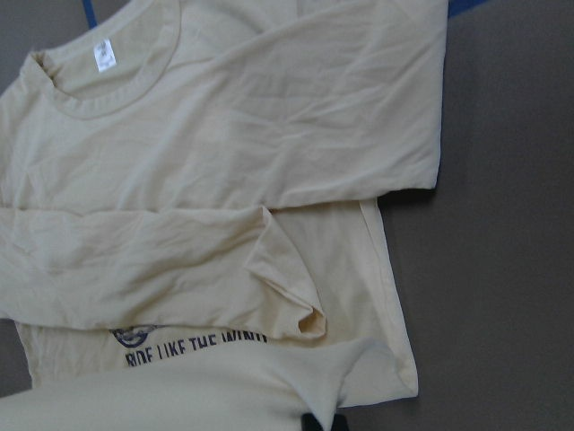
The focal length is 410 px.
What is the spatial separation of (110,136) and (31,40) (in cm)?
15.2

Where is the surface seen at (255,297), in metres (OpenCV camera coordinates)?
(-0.027, 0.067, 0.335)

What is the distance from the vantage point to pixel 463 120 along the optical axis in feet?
0.913

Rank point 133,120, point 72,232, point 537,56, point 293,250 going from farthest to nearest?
point 72,232
point 133,120
point 293,250
point 537,56

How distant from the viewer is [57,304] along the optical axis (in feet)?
1.388

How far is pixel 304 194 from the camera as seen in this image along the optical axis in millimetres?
316

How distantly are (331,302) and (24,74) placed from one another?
0.387 metres

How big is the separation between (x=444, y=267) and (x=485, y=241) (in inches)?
1.24

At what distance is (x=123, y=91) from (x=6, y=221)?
8.04 inches

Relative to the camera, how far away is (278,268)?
32.7 cm

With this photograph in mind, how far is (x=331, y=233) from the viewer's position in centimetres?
31.2

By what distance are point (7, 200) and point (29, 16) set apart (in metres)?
0.195

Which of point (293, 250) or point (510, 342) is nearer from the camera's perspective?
point (510, 342)

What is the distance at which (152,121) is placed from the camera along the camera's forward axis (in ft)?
1.206

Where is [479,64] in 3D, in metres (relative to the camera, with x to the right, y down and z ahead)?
(0.126, -0.099, 0.273)

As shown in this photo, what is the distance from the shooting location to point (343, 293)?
308mm

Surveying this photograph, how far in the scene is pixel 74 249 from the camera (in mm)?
406

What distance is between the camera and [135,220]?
1.240 ft

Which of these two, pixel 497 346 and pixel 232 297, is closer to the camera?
pixel 497 346

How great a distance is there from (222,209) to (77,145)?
0.578 ft

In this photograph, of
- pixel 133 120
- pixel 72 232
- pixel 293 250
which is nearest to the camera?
pixel 293 250

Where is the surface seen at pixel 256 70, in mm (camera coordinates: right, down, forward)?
(-25, -112, 324)

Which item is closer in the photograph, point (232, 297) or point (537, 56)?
point (537, 56)
